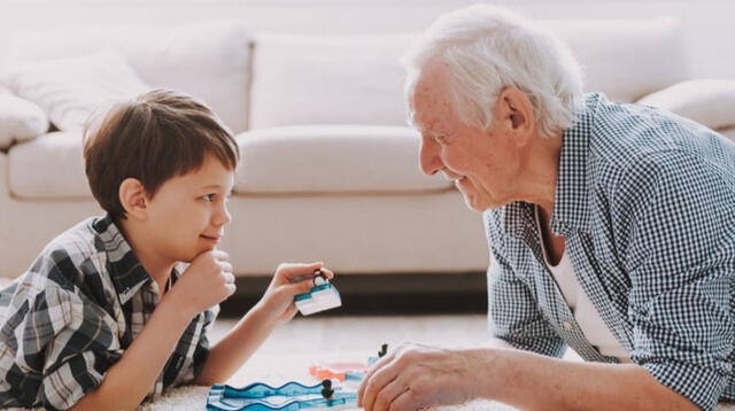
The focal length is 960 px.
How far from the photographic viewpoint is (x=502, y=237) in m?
1.50

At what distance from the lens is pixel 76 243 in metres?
1.39

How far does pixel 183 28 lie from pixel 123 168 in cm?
212

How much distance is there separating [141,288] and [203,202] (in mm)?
169

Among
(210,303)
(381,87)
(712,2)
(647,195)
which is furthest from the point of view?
(712,2)

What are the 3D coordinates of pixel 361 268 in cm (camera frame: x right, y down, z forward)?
(-2, 17, 265)

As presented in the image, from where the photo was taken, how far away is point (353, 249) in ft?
8.63

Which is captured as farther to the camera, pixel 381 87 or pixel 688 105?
pixel 381 87

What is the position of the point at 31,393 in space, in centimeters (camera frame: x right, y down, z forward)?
(-49, 28, 140)

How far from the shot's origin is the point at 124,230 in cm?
149

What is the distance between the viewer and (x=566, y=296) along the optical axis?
1.46 m

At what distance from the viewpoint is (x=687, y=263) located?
116 cm

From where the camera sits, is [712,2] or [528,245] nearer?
[528,245]

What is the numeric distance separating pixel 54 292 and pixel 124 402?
0.61ft

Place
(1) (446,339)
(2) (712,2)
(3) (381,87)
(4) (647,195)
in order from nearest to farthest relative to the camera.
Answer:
(4) (647,195) → (1) (446,339) → (3) (381,87) → (2) (712,2)

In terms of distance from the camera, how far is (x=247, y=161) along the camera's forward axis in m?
2.56

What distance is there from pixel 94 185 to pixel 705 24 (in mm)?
3164

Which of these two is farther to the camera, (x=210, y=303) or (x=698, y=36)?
(x=698, y=36)

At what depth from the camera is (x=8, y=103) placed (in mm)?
2727

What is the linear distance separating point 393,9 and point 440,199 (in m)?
1.47

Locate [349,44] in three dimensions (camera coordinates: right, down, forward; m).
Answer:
(-0.06, -0.56, 3.32)

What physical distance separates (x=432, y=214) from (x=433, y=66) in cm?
136

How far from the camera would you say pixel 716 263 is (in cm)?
117
